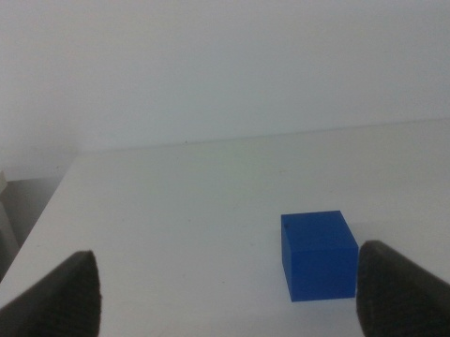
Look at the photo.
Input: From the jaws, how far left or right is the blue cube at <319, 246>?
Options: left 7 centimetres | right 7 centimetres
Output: right 7 centimetres
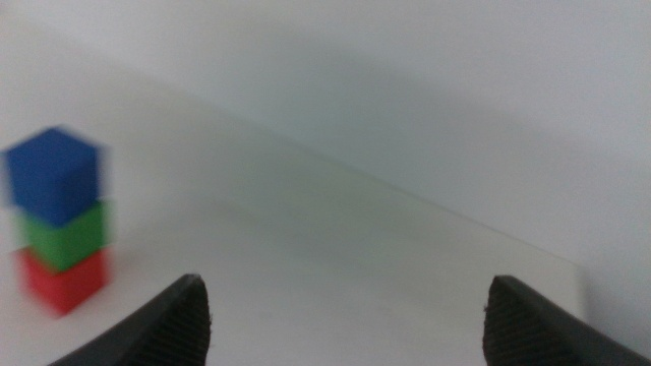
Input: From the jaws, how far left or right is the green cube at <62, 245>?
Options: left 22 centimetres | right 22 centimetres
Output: left 22 centimetres
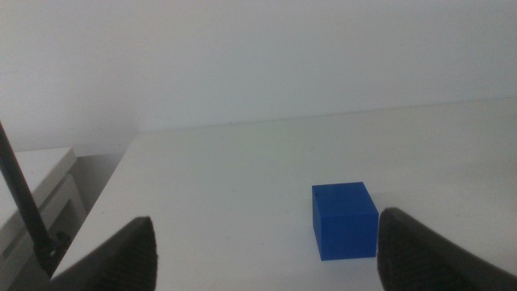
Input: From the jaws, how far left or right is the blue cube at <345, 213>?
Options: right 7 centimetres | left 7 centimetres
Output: right 7 centimetres
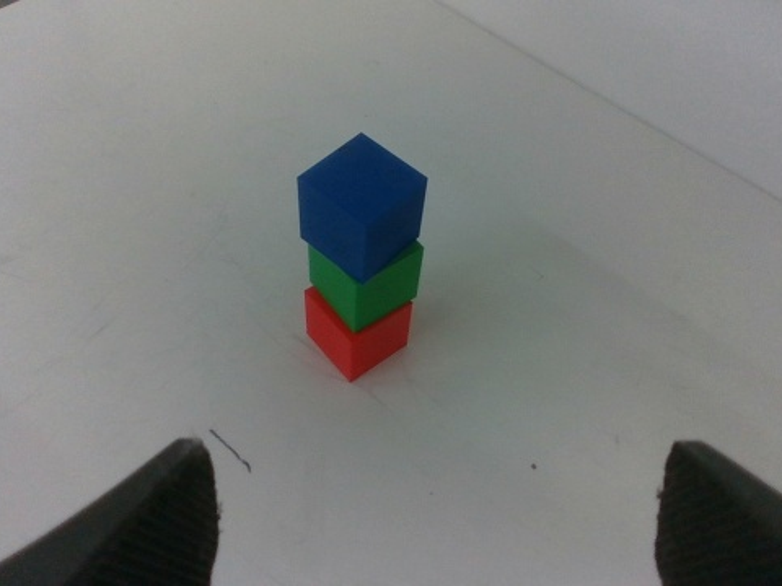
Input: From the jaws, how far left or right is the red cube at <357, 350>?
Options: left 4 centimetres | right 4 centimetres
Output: left 4 centimetres
